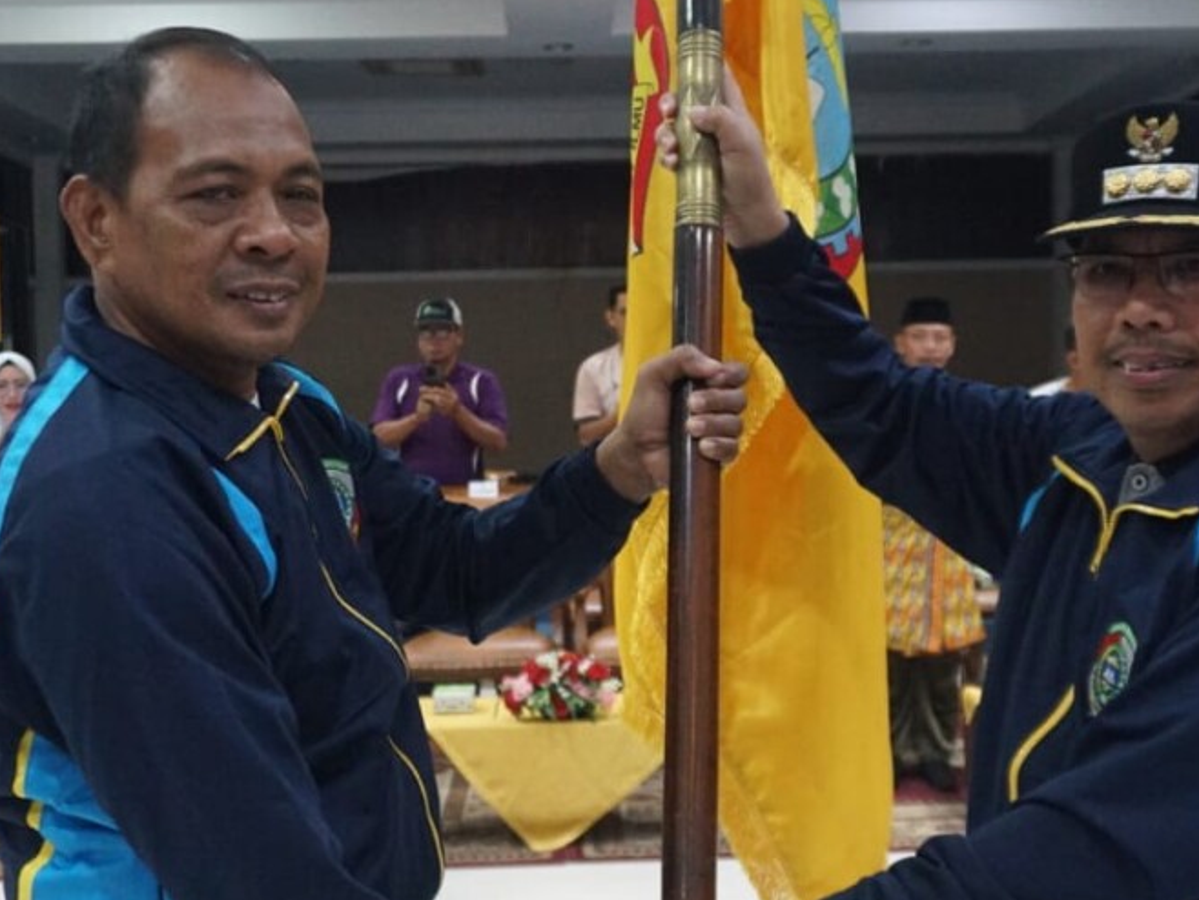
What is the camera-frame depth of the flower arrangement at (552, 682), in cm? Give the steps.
Edges: (499, 686), (620, 685)
Actual size parallel to the image plane: about 38.1 cm
Size in the image = sqrt((620 - 499)^2 + (686 - 685)^2) = 121 px
Focal length: about 1510 px
Distance = focal length * actual size / size in the image = 1510 * 38.1 / 121 = 475.5 cm
